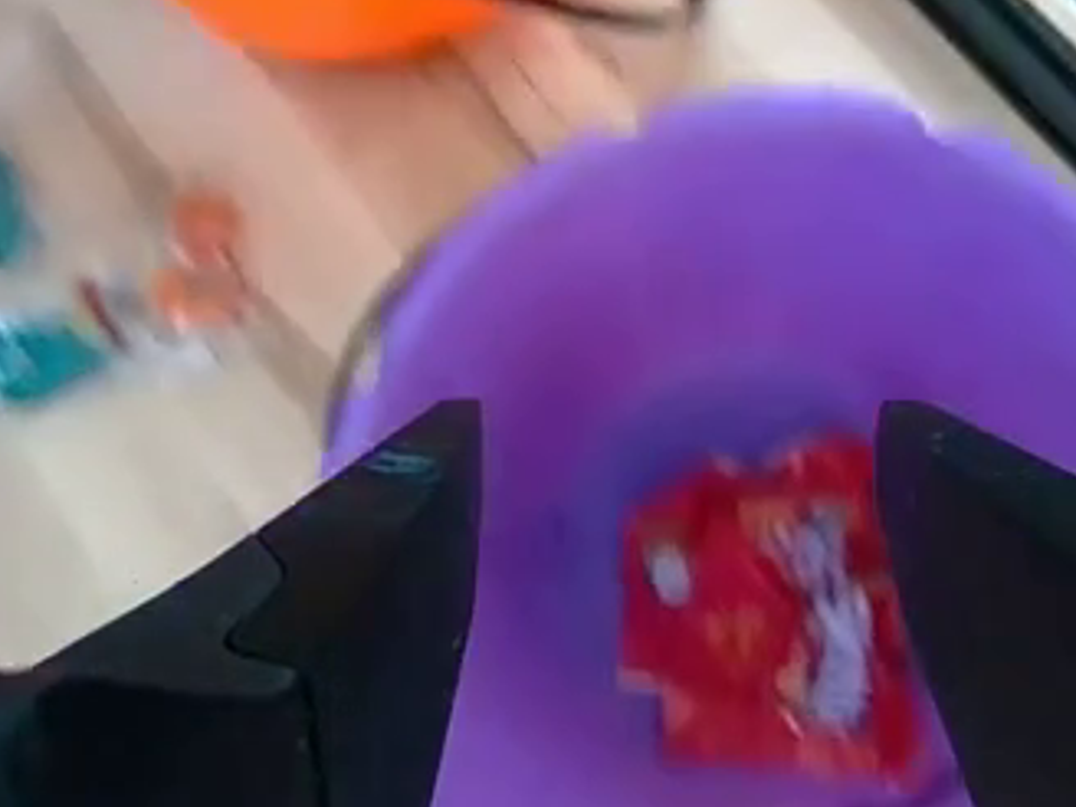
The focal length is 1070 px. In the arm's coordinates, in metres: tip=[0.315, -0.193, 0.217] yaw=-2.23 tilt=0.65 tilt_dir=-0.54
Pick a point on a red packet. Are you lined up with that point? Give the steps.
Red packet: at (775, 605)
Where the gripper would land if it went straight down: (707, 535)
Error right in the image ≈ 0.018 m
Error up in the image ≈ -0.018 m
Image right, in the arm's axes = (cos(yaw), sin(yaw)) = (cos(-2.23), sin(-2.23)) = (-0.612, -0.790)
Image up, in the arm's axes = (-sin(yaw), cos(yaw)) = (0.790, -0.612)
Move = error right × image right + error up × image up = 0.018 × (-0.612, -0.790) + (-0.018) × (0.790, -0.612) = (-0.025, -0.003) m
Target = tip + move = (0.315, -0.193) + (-0.025, -0.003) = (0.290, -0.196) m
Length of the move = √((-0.025)² + (-0.003)²) = 0.025 m
Lined up (within 0.02 m)? 0.025 ≥ 0.02, so no
